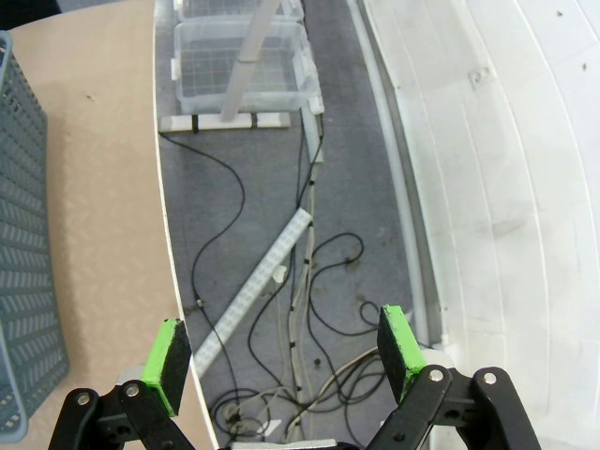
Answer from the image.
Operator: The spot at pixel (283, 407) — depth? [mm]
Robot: 1159 millimetres or so.
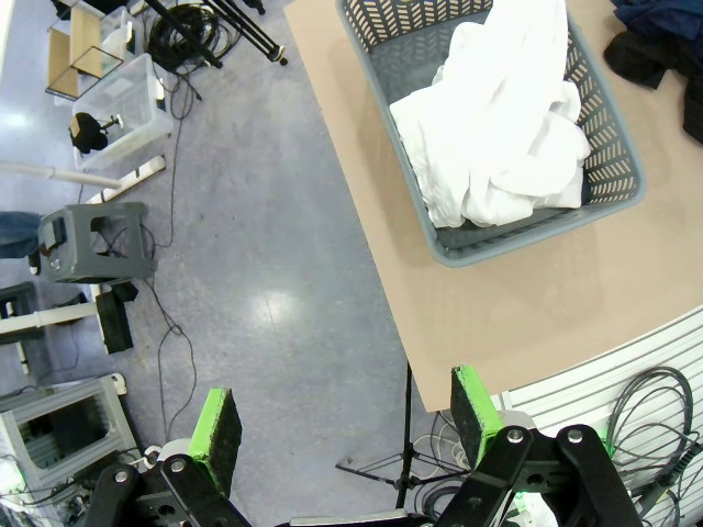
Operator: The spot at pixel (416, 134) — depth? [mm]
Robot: 372 millimetres or so.
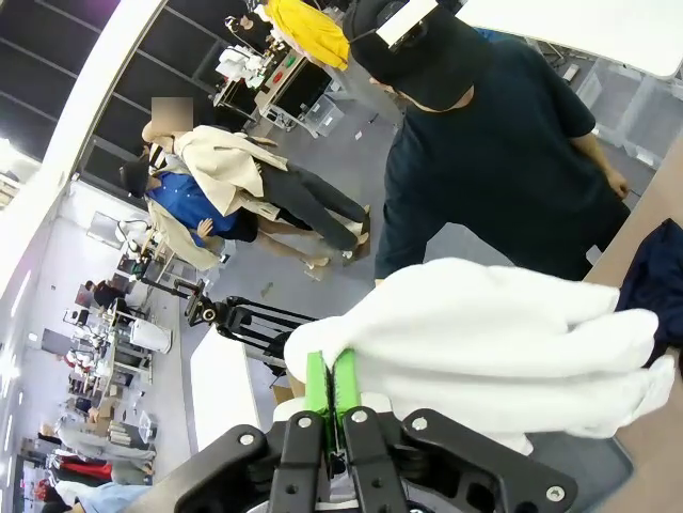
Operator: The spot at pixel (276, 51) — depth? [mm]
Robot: 3957 millimetres or so.
